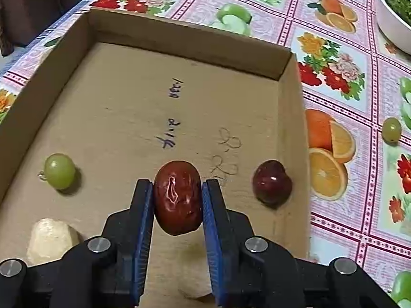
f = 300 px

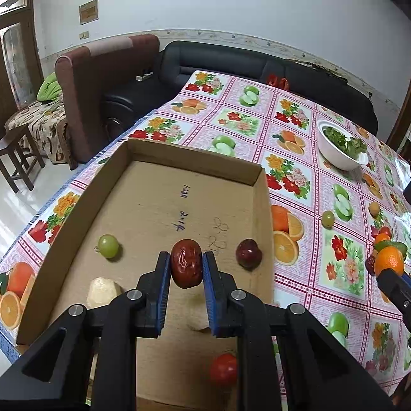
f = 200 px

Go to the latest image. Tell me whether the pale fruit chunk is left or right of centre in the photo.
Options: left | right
left
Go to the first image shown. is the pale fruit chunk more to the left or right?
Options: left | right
left
